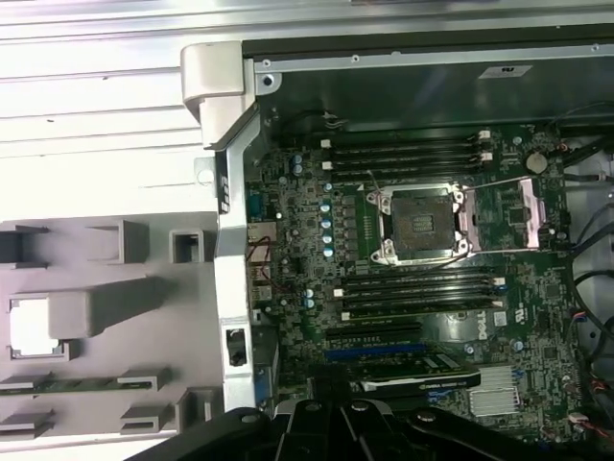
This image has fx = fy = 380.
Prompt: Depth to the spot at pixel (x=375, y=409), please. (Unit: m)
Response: The depth is 0.115 metres.

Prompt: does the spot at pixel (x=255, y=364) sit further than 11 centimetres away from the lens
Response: yep

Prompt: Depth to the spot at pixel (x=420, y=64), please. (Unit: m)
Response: I'd estimate 0.215 metres.

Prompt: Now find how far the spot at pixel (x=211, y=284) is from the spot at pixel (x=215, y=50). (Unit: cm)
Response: About 22.2 centimetres, straight-line.

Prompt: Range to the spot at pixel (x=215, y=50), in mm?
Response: About 209 millimetres from the camera.

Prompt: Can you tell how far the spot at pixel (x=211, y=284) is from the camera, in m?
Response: About 0.368 metres from the camera.

